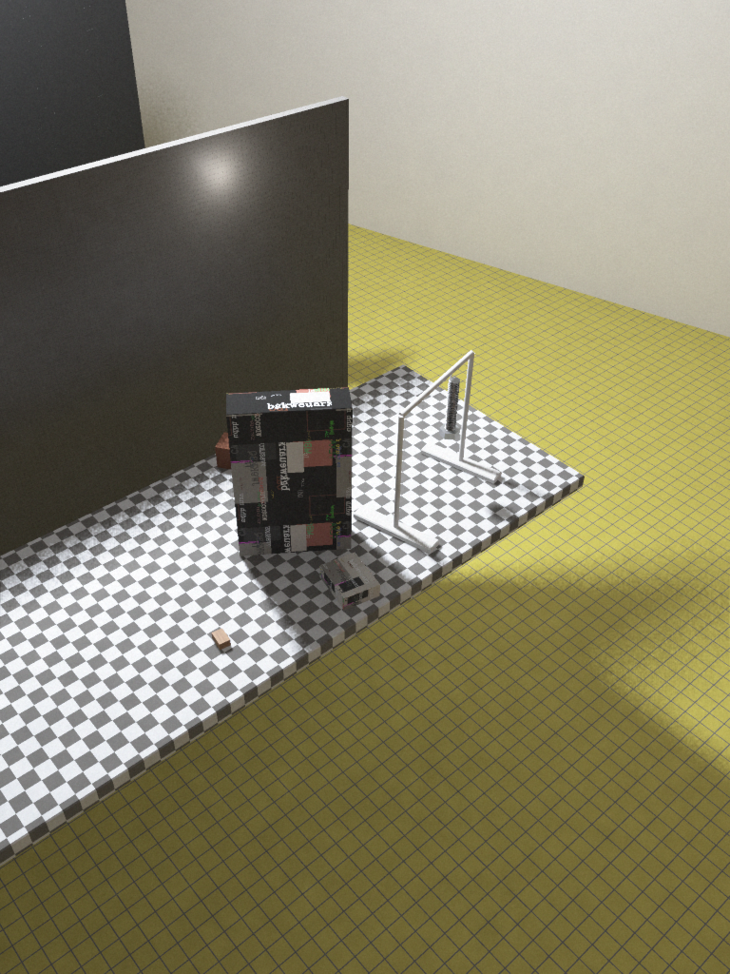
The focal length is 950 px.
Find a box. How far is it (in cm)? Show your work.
Position in the image: (349, 580)
Endpoints: (332, 593), (367, 567)
Apparent size = √((367 − 332)² + (593 − 567)²) = 44 px
True size ≈ 7.3 cm
Depth = focal length × true size ÷ apparent size = 950 × 7.3 ÷ 44 = 157.6 cm
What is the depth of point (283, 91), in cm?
435.7
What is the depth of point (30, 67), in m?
2.266
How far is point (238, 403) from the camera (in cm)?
143.2
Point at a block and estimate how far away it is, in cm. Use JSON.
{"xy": [220, 638], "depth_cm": 144.4}
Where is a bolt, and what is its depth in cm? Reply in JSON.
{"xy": [451, 411], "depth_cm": 162.7}
